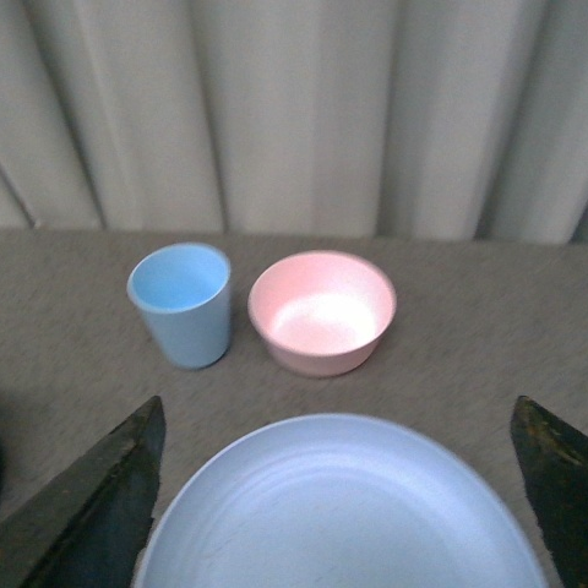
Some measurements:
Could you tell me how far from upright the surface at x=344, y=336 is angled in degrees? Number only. 84
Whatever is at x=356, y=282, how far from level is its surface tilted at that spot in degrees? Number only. 63
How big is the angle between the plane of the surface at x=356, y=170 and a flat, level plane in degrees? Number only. 85
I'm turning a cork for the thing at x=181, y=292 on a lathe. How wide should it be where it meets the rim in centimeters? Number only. 7.4
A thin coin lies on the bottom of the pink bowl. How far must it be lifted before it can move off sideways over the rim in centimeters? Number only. 4.7
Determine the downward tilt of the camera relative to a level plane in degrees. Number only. 42
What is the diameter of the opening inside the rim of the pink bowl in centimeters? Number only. 11.4
